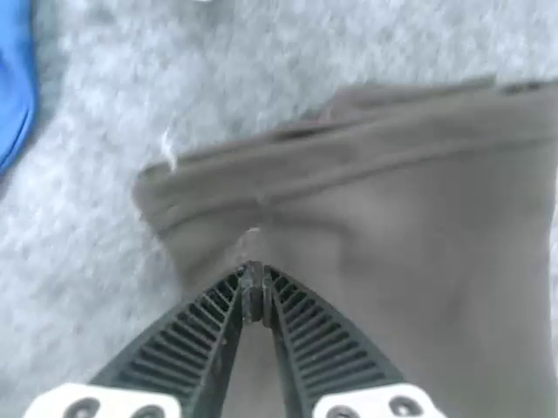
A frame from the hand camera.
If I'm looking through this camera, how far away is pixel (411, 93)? Roughly 6.1 inches.
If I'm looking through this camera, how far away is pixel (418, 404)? Roughly 2.9 inches.
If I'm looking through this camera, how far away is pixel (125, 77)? Roughly 5.8 inches.
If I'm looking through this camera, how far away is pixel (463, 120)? Roughly 5.9 inches.
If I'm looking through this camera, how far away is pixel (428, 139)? Roughly 5.9 inches.
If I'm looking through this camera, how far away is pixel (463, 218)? Roughly 6.3 inches.
